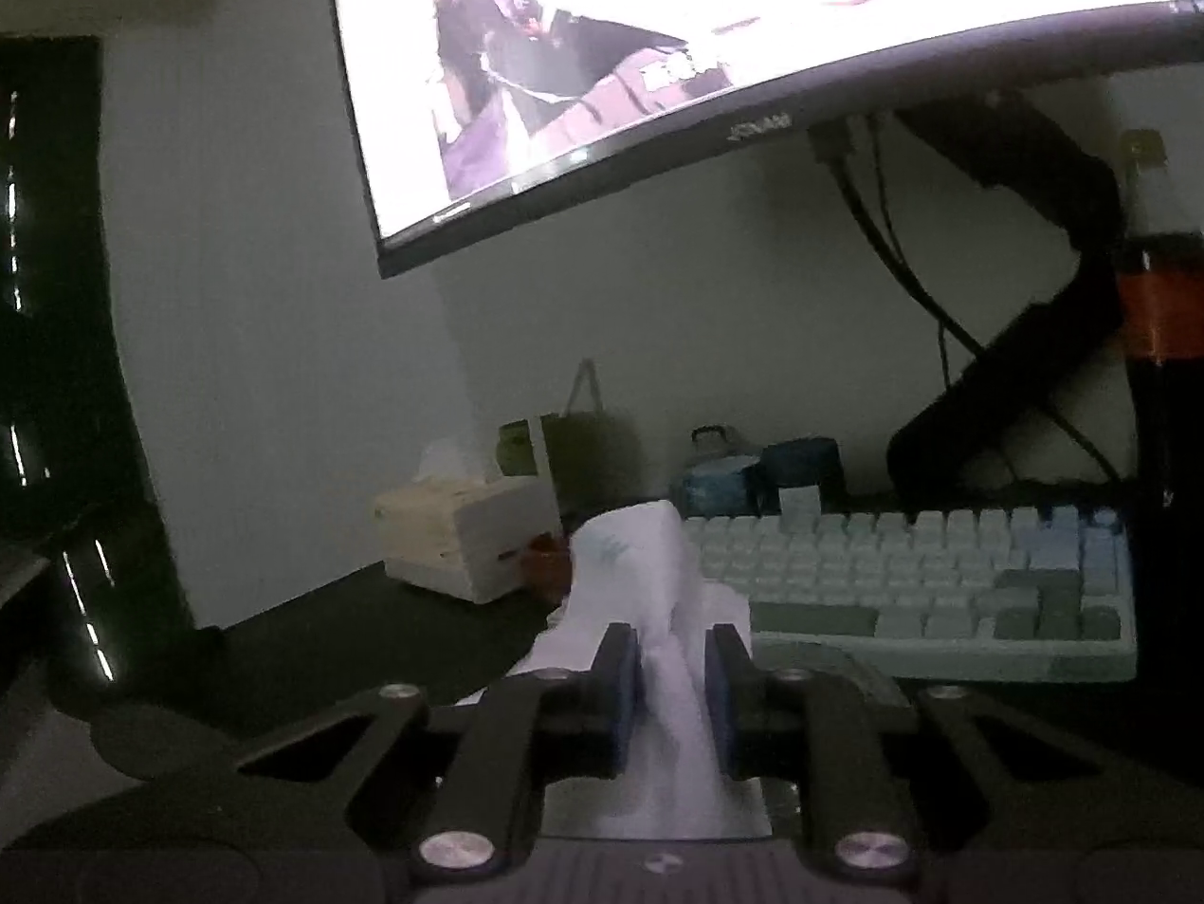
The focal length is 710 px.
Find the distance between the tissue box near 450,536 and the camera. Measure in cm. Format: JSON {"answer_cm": 48.9}
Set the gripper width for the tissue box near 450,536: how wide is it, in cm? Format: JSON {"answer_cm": 8.8}
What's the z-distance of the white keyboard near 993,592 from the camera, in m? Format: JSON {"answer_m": 0.302}
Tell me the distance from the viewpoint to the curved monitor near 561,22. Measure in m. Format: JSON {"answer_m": 0.340}
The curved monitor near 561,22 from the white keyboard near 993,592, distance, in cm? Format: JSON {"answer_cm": 37.7}
